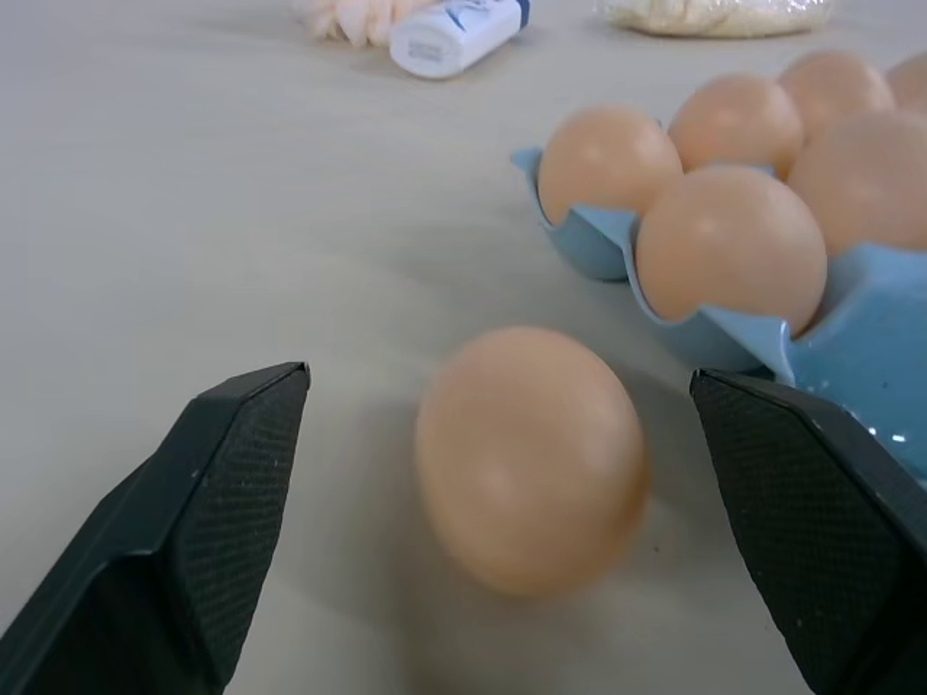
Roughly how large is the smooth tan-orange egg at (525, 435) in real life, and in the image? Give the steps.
Real size ≈ 4.8 cm
Opposite edges: (499, 330), (564, 591)
Size in the image = √((564 - 499)² + (591 - 330)²) = 269 px
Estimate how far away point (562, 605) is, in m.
0.098
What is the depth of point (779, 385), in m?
0.084
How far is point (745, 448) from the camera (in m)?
0.084
